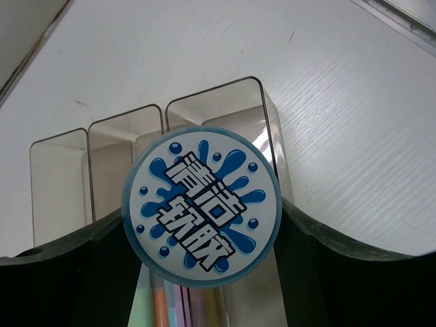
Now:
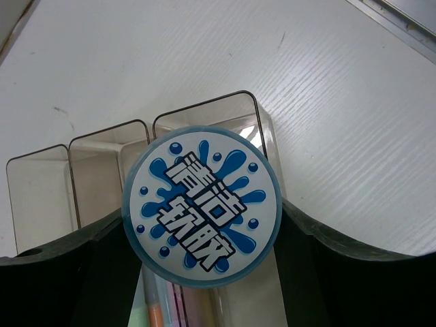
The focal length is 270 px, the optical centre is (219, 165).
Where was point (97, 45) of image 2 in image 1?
[118, 44]
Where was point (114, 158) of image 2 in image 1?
[129, 148]
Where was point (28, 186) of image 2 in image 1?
[47, 174]
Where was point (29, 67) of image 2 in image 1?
[56, 65]
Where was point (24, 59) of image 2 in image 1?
[52, 57]
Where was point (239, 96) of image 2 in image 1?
[247, 82]
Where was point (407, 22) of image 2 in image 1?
[411, 23]
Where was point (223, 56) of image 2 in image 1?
[235, 52]
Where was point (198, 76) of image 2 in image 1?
[211, 71]
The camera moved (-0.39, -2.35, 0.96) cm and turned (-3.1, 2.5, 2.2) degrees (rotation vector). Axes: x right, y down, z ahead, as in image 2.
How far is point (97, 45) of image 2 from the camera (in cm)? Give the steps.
Match in image 1: (118, 44)
Lens distortion: small
Without the rotation = (118, 44) rotated by (3.1, -2.5, -2.2) degrees = (96, 28)
Parallax in y = 28 − 45 = -17 px
Pixels from centre = 28 − 165 = -137 px
Depth = (focal length × move down − pixels from centre × move ahead) / parallax = (270 × (-2.35) − (-137) × 0.96) / (-17) = (-634.5 − (-131.52)) / (-17) = -502.98 / (-17) = 29.6 cm
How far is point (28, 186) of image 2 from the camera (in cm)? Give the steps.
Match in image 1: (47, 174)
Lens distortion: small
Without the rotation = (47, 174) rotated by (3.1, -2.5, -2.2) degrees = (30, 166)
Parallax in y = 166 − 186 = -20 px
Pixels from centre = 166 − 165 = 1 px
Depth = (focal length × move down − pixels from centre × move ahead) / parallax = (270 × (-2.35) − 1 × 0.96) / (-20) = (-634.5 − 0.96) / (-20) = -635.46 / (-20) = 31.8 cm
